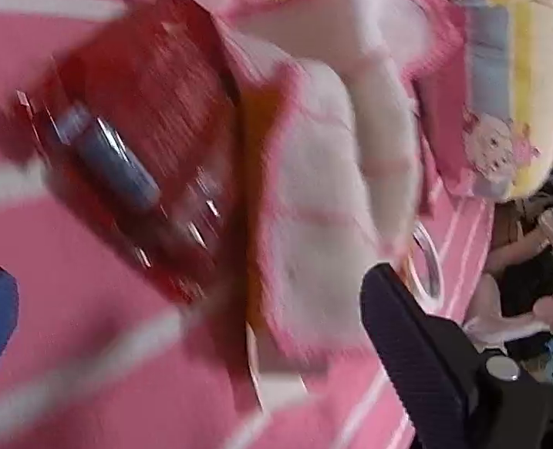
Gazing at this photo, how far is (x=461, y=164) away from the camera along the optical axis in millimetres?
696

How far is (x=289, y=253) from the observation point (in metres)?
0.18

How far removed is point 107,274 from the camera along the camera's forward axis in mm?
157

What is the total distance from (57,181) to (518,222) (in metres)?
1.45

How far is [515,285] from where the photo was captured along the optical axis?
44.09 inches

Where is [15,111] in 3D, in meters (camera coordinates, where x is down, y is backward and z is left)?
(-0.035, -0.133, 0.084)

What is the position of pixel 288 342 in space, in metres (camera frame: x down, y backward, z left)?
(0.044, -0.172, -0.005)

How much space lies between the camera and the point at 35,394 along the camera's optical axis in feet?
0.41

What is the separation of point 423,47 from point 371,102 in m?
0.06

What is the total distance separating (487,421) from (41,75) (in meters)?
0.16

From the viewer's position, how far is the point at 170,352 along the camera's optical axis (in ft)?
0.58

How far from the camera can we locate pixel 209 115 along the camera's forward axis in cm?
17.7

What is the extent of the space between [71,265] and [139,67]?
7.2cm

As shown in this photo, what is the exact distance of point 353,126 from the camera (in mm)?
223

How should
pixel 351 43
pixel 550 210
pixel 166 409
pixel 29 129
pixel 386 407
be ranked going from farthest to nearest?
pixel 550 210
pixel 386 407
pixel 351 43
pixel 166 409
pixel 29 129

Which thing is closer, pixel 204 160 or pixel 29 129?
pixel 29 129

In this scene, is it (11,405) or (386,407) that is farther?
(386,407)

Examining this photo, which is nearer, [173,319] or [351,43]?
[173,319]

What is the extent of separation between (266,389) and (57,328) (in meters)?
0.10

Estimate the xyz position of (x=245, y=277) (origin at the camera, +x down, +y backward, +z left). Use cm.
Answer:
(2.6, -22.7, 1.4)

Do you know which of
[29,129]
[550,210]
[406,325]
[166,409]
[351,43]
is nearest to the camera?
[406,325]

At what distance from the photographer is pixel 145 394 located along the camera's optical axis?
0.16 m

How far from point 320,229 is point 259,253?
27 mm
